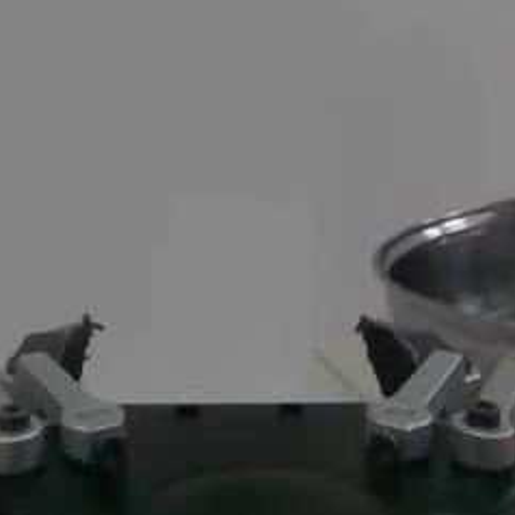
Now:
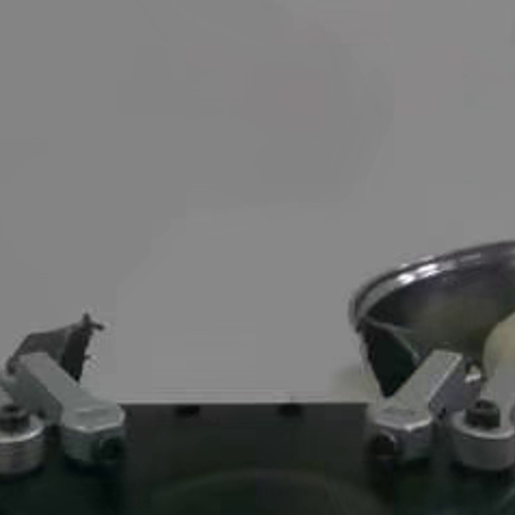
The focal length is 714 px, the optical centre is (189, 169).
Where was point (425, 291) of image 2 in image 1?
[451, 246]
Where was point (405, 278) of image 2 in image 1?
[431, 232]
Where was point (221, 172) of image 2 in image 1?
[238, 136]
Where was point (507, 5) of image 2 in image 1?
out of view
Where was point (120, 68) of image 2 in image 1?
[133, 31]
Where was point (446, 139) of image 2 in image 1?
[466, 100]
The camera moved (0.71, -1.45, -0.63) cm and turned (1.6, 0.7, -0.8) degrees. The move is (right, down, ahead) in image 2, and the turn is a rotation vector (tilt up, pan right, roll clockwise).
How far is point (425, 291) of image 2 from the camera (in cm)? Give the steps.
Match in image 1: (451, 246)
Lens distortion: small
With the camera's turn undone = (451, 246) rotated by (-1.6, -0.7, 0.8) degrees = (441, 269)
Shift in y = 269 - 291 = -22 px
Pixels from centre = 269 - 169 = 100 px
Depth = (focal length * move down - pixels from centre * move ahead) / shift = (714 * (-1.45) - 100 * (-0.63)) / (-22) = (-1035.3 - (-63)) / (-22) = -972.3 / (-22) = 44.2 cm
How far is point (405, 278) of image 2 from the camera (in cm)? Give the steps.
Match in image 1: (431, 232)
Lens distortion: small
With the camera's turn undone = (431, 232) rotated by (-1.6, -0.7, 0.8) degrees = (421, 255)
Shift in y = 255 - 278 = -23 px
Pixels from centre = 255 - 169 = 86 px
Depth = (focal length * move down - pixels from centre * move ahead) / shift = (714 * (-1.45) - 86 * (-0.63)) / (-23) = (-1035.3 - (-54.18)) / (-23) = -981.12 / (-23) = 42.7 cm
